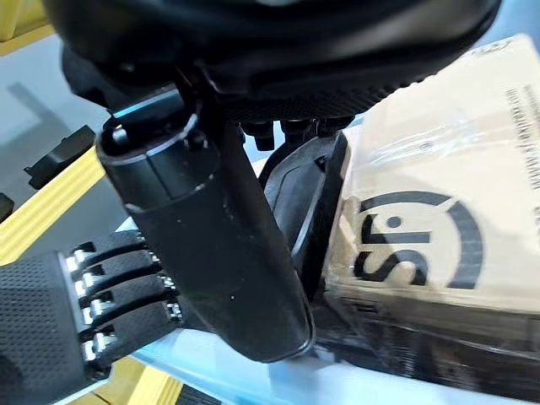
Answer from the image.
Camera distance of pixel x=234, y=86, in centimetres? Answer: 5.3 cm.
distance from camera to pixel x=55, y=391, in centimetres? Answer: 12.6 cm.
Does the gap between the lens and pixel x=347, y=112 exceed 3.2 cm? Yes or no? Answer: Yes.
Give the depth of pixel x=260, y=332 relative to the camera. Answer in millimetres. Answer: 83 mm.
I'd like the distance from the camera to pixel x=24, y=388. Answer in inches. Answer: 4.7 in.
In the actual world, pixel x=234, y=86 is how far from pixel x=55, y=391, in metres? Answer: 0.173 m.
